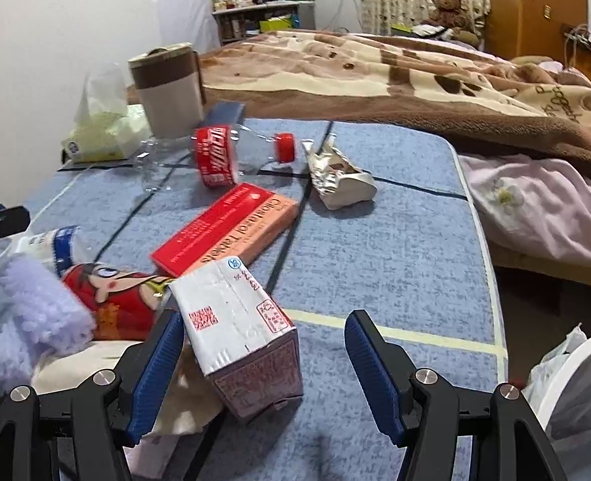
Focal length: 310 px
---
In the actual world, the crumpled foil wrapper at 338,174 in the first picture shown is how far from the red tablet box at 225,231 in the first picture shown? About 10.3cm, straight-line.
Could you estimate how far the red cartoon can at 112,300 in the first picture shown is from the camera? About 14.3cm.
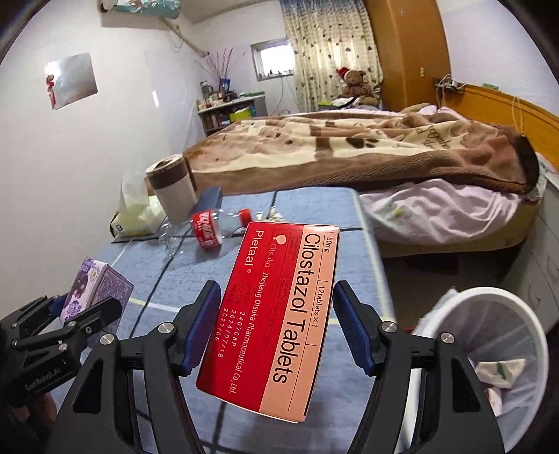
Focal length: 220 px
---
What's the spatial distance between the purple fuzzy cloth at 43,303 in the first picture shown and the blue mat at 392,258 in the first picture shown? roughly 22.0cm
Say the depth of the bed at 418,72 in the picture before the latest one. It's roughly 70.8cm from the lens.
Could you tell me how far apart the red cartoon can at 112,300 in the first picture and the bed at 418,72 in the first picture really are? Close to 87.0cm.
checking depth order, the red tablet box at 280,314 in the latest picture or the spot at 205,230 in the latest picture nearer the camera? The red tablet box at 280,314 in the latest picture, I think.
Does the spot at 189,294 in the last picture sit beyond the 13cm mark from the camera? yep
